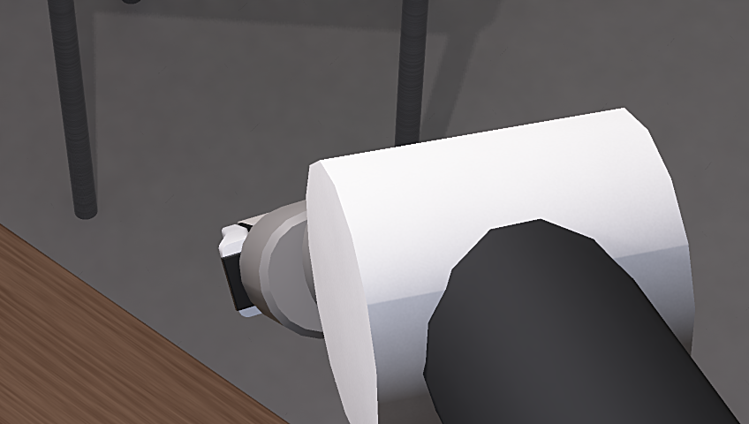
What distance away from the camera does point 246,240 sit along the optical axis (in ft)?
2.339

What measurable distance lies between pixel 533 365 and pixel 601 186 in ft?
0.249

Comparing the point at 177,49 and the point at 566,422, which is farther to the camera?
the point at 177,49

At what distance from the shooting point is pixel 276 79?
253.5 centimetres

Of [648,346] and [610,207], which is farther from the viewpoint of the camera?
[610,207]

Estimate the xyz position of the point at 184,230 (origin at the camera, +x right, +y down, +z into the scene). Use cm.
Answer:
(-22.7, 2.3, 236.1)

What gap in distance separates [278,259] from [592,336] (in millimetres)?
217

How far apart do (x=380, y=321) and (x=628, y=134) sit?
0.089 metres

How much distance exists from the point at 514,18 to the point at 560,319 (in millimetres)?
2169

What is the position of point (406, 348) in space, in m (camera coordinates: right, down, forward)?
(0.008, 0.035, 0.511)

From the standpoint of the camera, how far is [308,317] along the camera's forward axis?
67.1cm

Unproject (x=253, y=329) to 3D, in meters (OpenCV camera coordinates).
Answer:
(-0.139, 0.135, 2.266)

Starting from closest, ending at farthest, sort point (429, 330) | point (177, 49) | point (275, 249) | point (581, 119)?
point (429, 330)
point (581, 119)
point (275, 249)
point (177, 49)

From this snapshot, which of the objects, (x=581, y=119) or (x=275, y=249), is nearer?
(x=581, y=119)

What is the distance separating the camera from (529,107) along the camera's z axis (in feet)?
8.250

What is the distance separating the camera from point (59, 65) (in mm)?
2178

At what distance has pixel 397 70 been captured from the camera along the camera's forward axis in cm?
255.2

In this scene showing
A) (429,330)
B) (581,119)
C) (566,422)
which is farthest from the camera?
(581,119)

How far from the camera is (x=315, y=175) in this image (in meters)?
0.550

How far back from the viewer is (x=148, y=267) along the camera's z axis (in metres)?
2.322

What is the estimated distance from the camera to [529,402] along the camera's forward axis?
45.8 centimetres

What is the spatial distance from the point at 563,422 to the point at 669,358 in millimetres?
36
